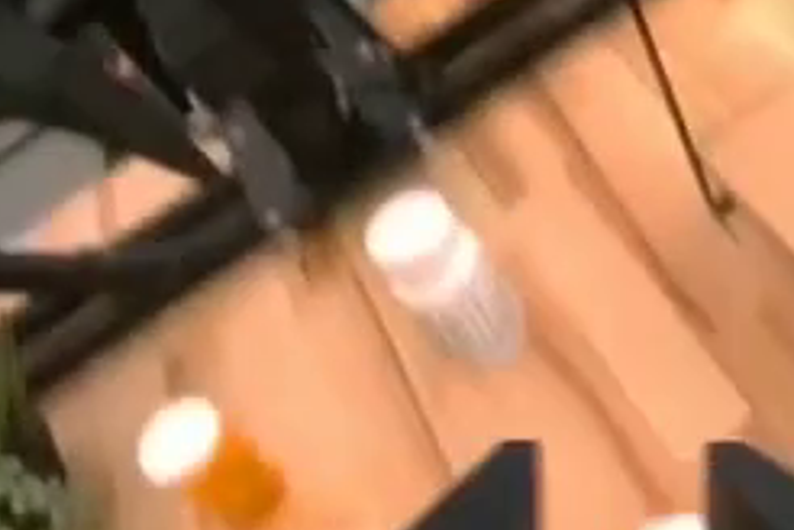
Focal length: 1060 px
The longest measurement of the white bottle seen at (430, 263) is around 11 centimetres.
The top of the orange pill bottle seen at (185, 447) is 3 centimetres above the table.
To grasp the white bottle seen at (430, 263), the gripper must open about 4 centimetres.
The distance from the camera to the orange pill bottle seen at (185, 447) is 52 centimetres.
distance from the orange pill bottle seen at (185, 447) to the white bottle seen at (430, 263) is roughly 15 centimetres
